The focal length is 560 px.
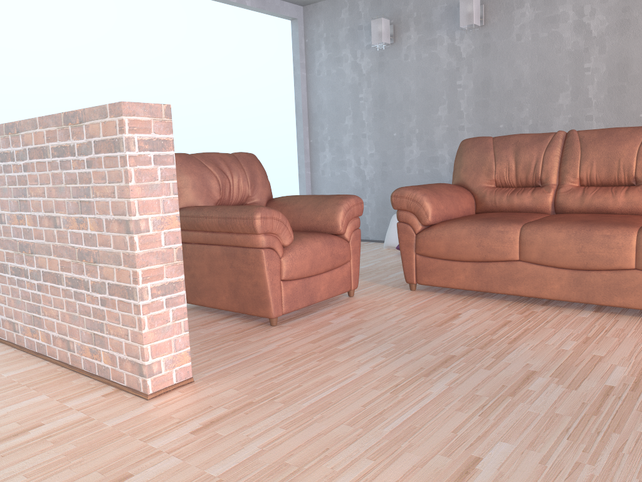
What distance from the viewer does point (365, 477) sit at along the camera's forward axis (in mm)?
1460

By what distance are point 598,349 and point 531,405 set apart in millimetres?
684

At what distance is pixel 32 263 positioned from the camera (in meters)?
2.46

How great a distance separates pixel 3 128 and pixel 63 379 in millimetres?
1136

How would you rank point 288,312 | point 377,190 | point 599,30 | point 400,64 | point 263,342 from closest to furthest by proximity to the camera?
point 263,342 → point 288,312 → point 599,30 → point 400,64 → point 377,190

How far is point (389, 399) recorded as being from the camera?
1930 mm

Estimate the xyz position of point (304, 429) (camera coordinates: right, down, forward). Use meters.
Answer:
(-0.05, 0.59, 1.74)

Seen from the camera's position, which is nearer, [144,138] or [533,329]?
[144,138]

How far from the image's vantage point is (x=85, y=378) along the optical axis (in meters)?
2.26

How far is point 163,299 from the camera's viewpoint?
204 cm

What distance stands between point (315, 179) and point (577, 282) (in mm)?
3614

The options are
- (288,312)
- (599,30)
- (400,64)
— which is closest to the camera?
(288,312)

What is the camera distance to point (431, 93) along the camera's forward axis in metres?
5.10

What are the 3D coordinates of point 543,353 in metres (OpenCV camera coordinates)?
(0.93, 0.47, 2.31)

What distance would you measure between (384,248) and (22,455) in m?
3.94

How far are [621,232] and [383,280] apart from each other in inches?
61.6

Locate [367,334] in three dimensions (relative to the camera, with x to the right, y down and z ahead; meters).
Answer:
(0.22, 0.45, 2.66)

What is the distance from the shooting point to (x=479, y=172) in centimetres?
383

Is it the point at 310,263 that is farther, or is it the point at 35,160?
the point at 310,263

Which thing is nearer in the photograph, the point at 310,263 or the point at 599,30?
the point at 310,263

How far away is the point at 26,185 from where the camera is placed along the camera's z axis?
94.5 inches

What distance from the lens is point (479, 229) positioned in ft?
10.3

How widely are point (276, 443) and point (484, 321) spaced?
4.93ft
